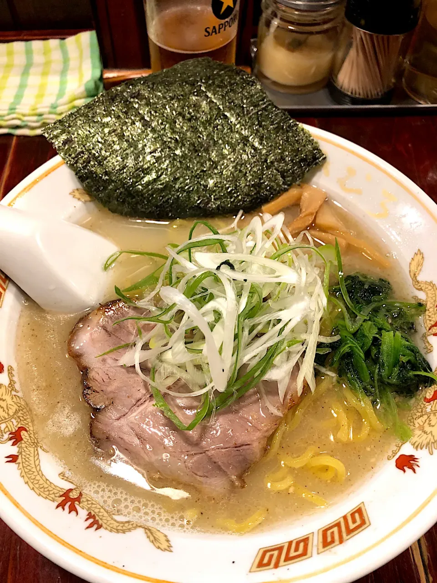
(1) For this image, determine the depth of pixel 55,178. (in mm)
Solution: 306 millimeters
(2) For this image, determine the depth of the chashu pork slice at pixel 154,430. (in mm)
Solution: 251 millimeters
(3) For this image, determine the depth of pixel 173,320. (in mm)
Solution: 251 millimeters
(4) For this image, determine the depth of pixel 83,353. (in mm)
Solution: 266 millimeters
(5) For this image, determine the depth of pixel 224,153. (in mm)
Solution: 313 millimeters
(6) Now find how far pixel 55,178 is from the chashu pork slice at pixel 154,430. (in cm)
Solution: 14.3 centimeters
